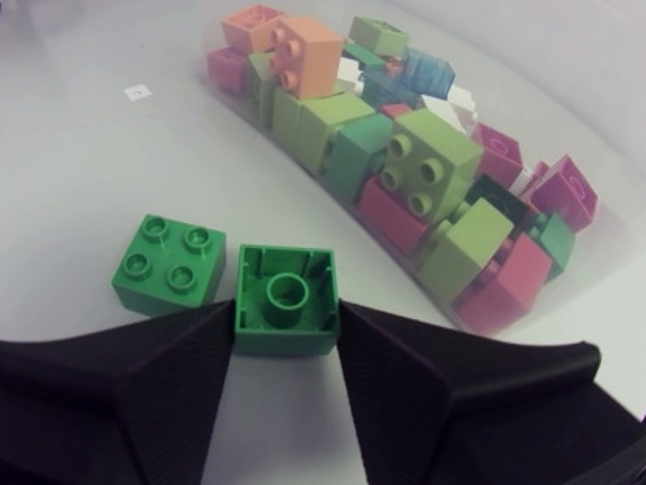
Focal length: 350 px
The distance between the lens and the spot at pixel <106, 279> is 12 centimeters.
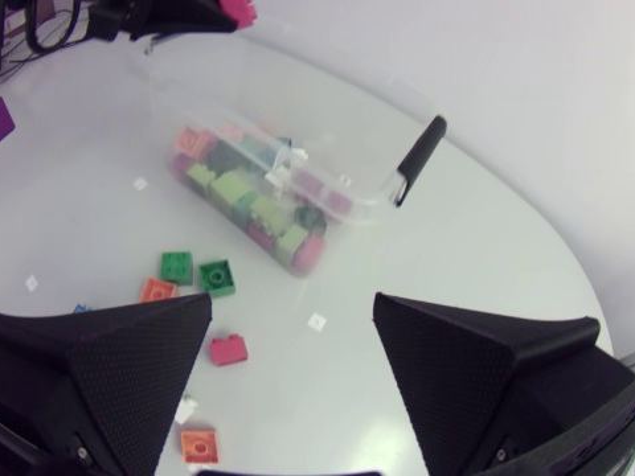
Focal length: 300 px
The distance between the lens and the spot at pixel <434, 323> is 7 centimeters.
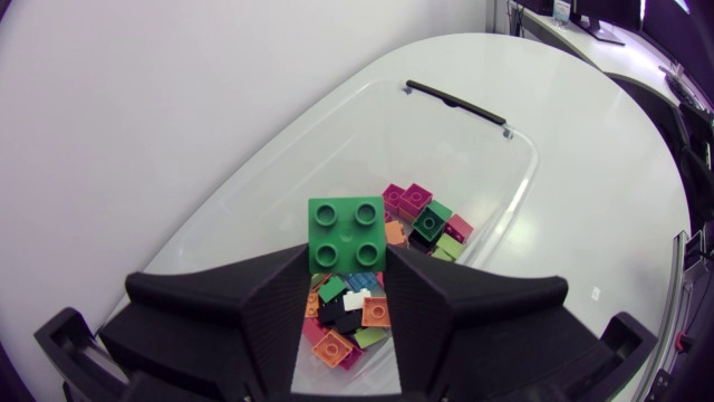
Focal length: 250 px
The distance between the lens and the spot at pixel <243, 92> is 44 centimeters.
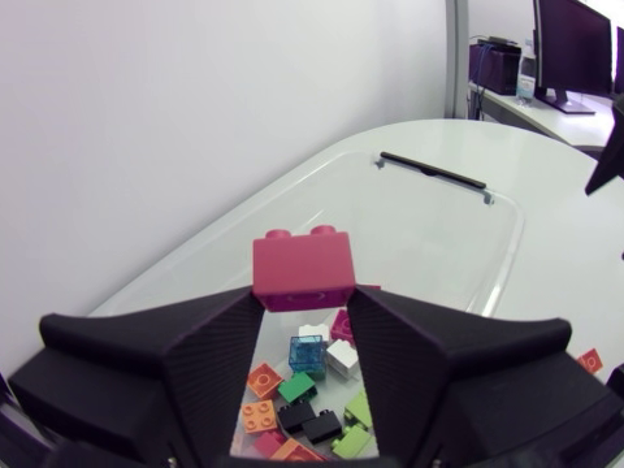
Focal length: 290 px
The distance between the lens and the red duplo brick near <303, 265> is 10 centimeters.
